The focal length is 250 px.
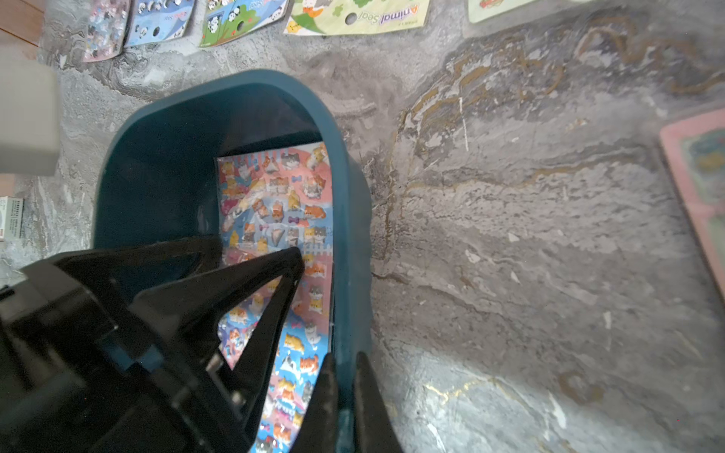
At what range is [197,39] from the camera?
228 mm

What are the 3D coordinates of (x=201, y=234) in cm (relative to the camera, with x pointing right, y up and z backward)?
(-10.8, -0.7, -18.7)

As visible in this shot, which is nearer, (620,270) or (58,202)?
(620,270)

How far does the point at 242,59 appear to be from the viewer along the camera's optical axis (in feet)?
0.665

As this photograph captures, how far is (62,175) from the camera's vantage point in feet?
1.059

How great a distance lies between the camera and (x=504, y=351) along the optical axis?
0.119 m

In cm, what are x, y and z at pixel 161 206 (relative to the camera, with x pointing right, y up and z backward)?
(-12.4, 1.1, -16.9)

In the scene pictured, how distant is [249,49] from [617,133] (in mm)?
233

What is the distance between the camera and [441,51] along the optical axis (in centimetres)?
13.9

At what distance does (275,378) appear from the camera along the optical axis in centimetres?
15.8

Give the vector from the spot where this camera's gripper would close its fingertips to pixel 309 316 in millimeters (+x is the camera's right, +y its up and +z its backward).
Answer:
(-23, 0, -52)

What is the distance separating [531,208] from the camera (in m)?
0.118

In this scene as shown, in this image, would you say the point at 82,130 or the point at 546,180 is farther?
the point at 82,130

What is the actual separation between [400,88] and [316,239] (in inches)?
3.78

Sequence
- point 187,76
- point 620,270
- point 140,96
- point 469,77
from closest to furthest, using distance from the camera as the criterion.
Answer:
point 620,270 → point 469,77 → point 187,76 → point 140,96

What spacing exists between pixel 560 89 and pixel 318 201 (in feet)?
0.420

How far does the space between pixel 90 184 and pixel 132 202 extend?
219 mm

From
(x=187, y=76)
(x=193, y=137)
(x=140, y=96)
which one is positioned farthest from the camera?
(x=140, y=96)

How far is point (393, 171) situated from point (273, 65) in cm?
12.3

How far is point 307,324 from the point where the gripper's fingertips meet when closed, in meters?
0.058

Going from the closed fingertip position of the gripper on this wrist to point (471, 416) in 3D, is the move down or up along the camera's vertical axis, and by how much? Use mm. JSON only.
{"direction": "down", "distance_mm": 37}

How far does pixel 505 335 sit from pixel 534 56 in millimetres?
125

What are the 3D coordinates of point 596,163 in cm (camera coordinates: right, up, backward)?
(10.8, 2.4, -11.0)

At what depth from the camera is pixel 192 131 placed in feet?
0.493

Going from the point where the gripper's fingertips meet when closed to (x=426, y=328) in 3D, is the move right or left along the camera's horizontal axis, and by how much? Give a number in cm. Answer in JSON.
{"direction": "right", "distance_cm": 4.1}

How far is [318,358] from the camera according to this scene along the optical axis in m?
0.144
